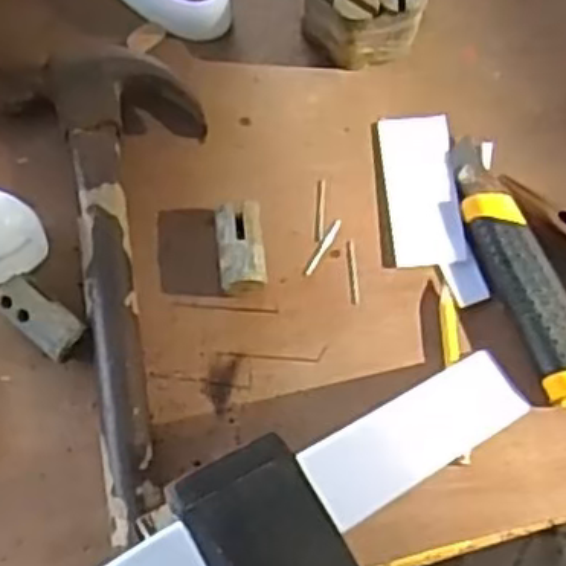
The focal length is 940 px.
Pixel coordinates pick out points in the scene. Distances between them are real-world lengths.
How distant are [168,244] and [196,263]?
2.0cm

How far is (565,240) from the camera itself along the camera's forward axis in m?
0.521

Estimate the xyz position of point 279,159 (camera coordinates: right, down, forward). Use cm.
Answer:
(-0.2, -7.2, 55.0)

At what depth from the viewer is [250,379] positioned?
1.656 feet

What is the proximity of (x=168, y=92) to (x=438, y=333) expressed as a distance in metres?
0.205

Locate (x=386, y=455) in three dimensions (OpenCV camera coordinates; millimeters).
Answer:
(47, 79, 431)

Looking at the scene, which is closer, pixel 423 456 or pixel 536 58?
pixel 423 456

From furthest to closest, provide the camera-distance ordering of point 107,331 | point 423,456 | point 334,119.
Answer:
point 334,119, point 107,331, point 423,456

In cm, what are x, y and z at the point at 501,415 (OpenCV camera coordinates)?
(11.3, 6.9, 49.2)

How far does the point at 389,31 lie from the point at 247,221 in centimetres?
13.8

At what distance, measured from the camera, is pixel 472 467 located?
0.488 m

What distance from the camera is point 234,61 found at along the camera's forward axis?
1.870ft

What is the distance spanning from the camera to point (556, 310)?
49.9cm

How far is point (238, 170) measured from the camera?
1.796ft

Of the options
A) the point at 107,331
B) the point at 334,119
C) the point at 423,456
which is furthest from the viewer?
the point at 334,119

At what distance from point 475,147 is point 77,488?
295mm

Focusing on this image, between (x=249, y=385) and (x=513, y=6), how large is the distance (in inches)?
11.17

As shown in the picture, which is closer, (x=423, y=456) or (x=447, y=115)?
(x=423, y=456)

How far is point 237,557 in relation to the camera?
0.329 metres

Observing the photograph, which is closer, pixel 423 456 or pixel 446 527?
pixel 423 456

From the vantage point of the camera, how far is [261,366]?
508 millimetres

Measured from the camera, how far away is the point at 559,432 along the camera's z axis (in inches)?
19.51

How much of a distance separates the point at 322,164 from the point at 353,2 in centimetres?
9.0
